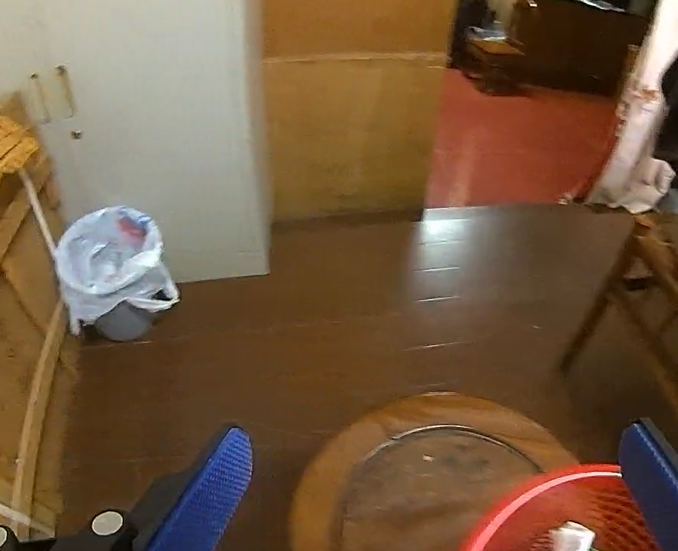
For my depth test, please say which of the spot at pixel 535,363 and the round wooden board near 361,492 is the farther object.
the spot at pixel 535,363
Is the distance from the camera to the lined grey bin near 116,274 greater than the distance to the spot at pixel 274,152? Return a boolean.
false
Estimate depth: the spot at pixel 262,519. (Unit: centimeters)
roughly 69.2 cm
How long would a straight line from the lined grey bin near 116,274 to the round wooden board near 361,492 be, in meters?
roughly 0.662 m
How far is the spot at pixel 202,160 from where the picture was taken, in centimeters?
roughly 85.8 cm
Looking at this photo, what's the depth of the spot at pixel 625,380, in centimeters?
roughly 87.3 cm
